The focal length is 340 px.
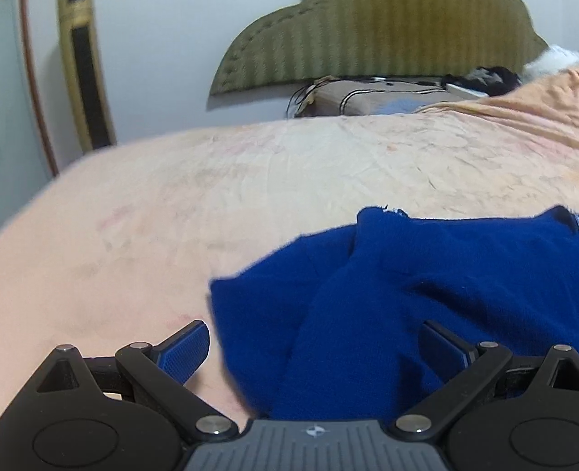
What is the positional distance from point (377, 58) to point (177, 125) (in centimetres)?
86.0

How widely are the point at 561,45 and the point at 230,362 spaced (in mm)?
2458

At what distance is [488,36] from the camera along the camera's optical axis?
127.6 centimetres

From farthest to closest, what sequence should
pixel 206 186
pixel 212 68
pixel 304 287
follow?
pixel 212 68 > pixel 206 186 > pixel 304 287

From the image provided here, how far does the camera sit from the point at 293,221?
296 mm

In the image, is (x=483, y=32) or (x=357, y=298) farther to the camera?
(x=483, y=32)

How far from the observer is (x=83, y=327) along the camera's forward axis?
202 millimetres

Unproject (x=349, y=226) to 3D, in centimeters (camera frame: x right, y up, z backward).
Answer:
(4.7, 0.7, -26.7)

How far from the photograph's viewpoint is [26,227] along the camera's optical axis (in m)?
0.350

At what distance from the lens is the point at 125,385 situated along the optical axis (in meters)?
0.084

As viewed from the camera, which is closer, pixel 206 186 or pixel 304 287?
pixel 304 287

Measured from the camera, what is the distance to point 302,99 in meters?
1.243

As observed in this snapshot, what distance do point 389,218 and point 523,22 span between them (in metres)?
1.935

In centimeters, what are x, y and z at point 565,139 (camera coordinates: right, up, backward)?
(47.1, 16.8, -42.9)

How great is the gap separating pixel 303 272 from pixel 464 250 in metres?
0.122

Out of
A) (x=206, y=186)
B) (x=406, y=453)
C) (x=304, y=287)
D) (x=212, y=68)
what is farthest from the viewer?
(x=212, y=68)

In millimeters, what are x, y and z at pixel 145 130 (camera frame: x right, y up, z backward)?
(-569, 410, -1217)

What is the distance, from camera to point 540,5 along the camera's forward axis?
1.223 meters

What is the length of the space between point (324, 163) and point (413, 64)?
1224mm

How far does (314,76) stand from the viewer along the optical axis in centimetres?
125.2

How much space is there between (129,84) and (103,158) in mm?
765

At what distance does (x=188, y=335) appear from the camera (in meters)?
0.119

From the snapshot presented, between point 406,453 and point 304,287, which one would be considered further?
point 304,287
